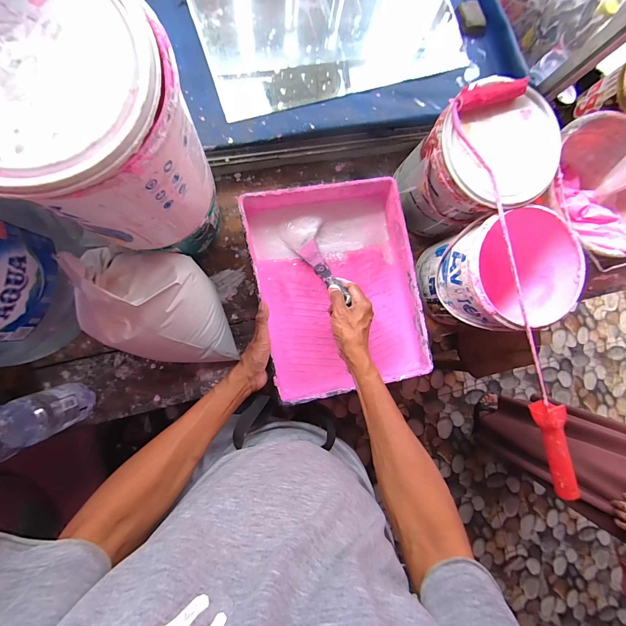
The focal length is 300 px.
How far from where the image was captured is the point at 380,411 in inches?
15.04

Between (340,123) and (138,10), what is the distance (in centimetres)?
39.1

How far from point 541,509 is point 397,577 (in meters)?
1.751

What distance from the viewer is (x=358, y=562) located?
9.43 inches

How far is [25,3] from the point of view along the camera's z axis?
20.3cm

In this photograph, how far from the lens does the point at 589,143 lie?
0.558 meters

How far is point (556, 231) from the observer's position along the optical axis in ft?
1.550

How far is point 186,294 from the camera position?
454mm

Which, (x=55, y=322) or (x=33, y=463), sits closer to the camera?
(x=55, y=322)

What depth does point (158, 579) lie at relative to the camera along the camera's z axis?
0.662 ft

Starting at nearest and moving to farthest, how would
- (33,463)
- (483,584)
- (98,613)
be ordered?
(98,613) < (483,584) < (33,463)

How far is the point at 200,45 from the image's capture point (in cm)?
54.0

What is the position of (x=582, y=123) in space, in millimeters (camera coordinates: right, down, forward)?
(447, -314, 497)

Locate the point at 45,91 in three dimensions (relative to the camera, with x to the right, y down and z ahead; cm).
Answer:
(-18.2, -15.1, 20.4)

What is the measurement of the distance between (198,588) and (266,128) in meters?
0.613

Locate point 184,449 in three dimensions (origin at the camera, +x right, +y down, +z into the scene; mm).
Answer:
(-152, 162, 356)

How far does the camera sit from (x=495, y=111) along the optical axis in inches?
16.84

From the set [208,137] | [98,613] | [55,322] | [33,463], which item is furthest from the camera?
[33,463]

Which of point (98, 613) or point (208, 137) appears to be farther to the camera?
point (208, 137)

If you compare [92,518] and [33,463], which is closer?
[92,518]

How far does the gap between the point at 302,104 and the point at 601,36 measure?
46.0 centimetres

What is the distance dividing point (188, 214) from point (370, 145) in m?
0.397

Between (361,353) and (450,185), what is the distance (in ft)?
0.912
